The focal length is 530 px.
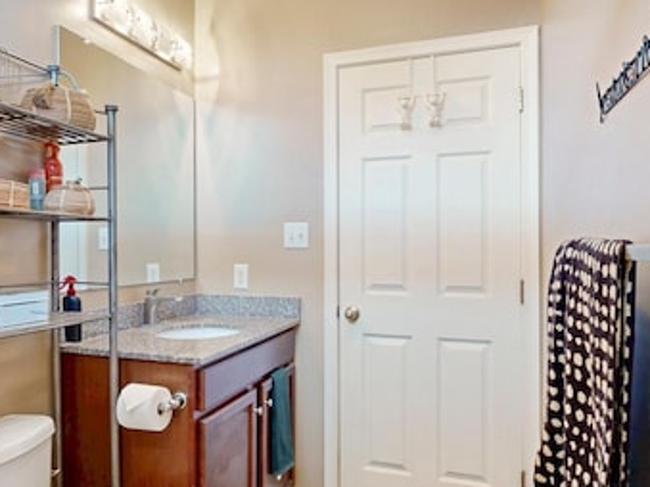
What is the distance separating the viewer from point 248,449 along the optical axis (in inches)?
76.8

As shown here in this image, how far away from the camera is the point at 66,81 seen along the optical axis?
1.72 metres

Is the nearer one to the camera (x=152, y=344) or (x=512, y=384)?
(x=152, y=344)

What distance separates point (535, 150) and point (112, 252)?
5.46 feet

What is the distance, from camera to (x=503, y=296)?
226 centimetres

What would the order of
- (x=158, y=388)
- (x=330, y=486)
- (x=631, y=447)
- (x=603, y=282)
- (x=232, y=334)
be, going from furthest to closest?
(x=330, y=486), (x=232, y=334), (x=158, y=388), (x=631, y=447), (x=603, y=282)

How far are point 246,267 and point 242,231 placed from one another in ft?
0.59

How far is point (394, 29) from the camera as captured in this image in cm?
238

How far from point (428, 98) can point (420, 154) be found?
0.78 feet

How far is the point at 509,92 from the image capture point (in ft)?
7.36

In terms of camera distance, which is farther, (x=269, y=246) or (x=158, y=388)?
(x=269, y=246)

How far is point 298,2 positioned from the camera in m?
2.49

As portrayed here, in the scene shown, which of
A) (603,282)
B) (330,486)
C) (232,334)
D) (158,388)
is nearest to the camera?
(603,282)

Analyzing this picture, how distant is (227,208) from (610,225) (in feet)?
5.85

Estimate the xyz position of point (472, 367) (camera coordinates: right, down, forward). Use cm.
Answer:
(61, 52, 229)

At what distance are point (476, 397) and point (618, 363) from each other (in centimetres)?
160

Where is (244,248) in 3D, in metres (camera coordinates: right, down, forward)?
(-0.40, 0.02, 2.55)

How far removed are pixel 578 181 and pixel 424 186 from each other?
855 mm

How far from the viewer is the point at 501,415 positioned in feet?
7.39

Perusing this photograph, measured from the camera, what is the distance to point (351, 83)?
7.94 ft

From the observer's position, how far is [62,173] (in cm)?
165

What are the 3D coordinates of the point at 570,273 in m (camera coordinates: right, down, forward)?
(0.46, 0.06, 1.05)

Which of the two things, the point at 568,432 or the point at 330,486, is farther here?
the point at 330,486
